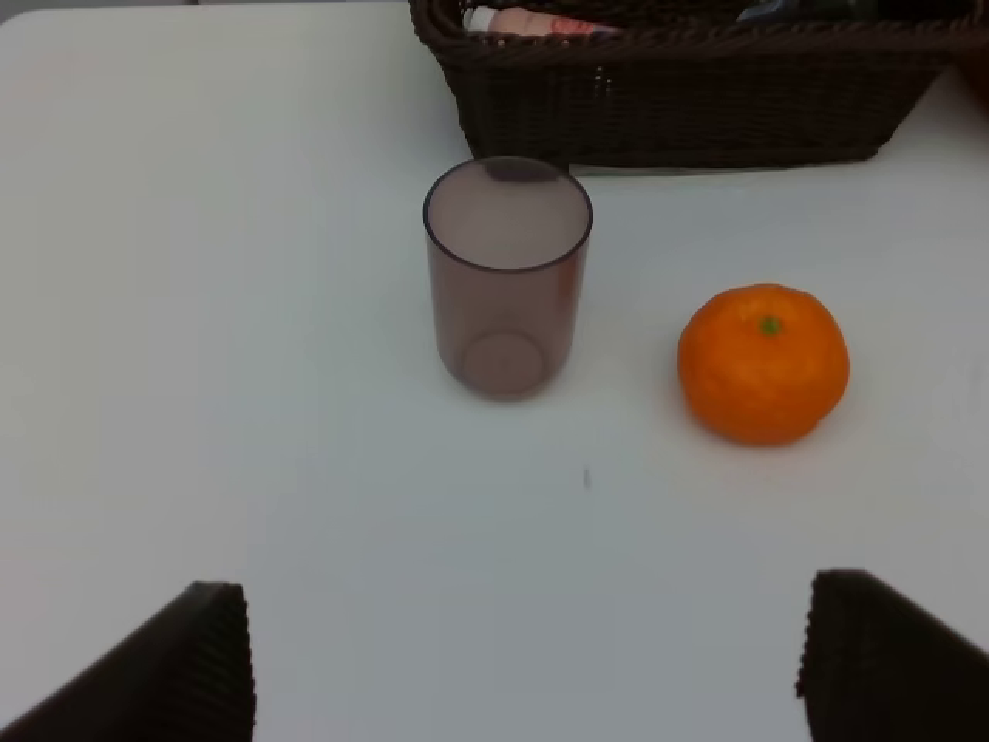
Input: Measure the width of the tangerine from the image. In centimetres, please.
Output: 7.3
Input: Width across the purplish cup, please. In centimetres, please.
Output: 6.4
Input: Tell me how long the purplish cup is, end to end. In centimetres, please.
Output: 11.1
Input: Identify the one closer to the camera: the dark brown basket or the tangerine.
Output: tangerine
